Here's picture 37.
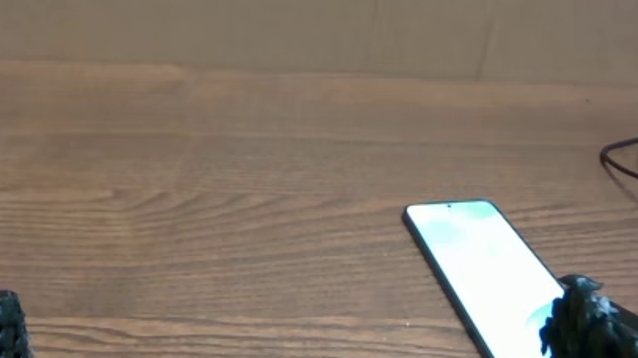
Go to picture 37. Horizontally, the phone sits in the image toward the right.
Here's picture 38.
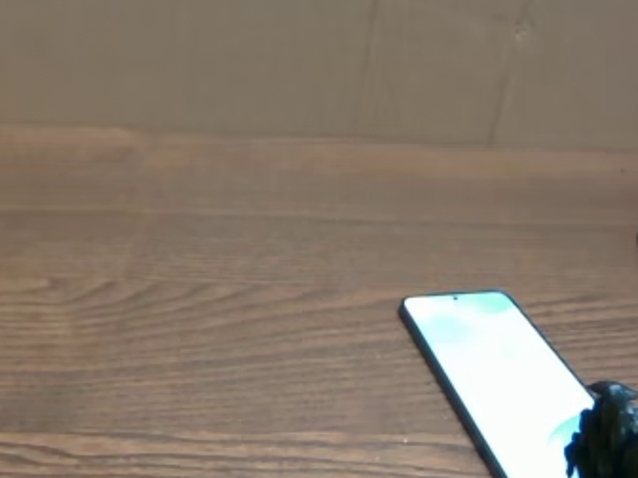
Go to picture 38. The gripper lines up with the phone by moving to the right.
